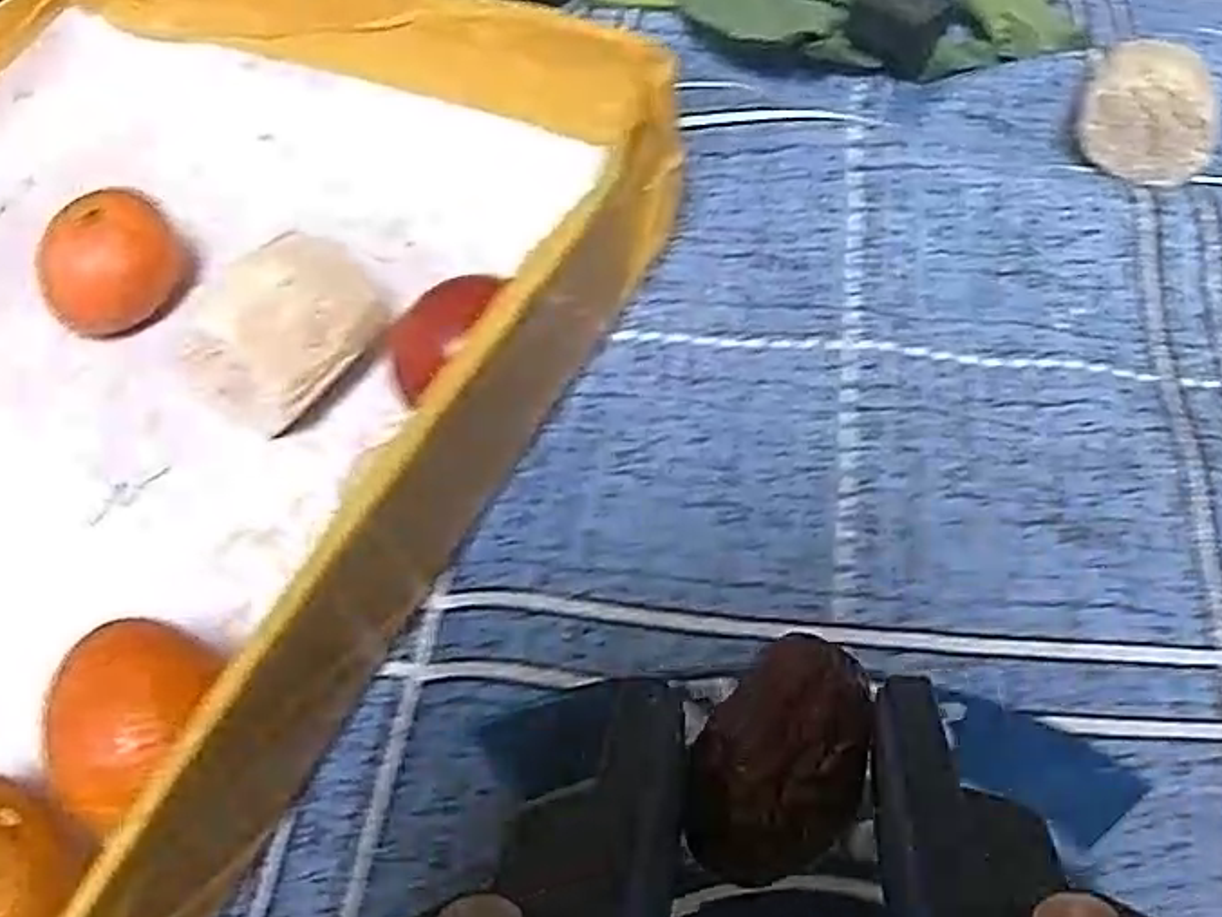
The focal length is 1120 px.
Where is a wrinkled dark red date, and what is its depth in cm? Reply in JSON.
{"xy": [783, 782], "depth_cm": 11.5}
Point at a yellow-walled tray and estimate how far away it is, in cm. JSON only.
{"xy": [499, 357], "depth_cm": 18.2}
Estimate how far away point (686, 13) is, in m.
0.312
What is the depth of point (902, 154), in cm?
28.0
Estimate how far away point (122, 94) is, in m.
0.296
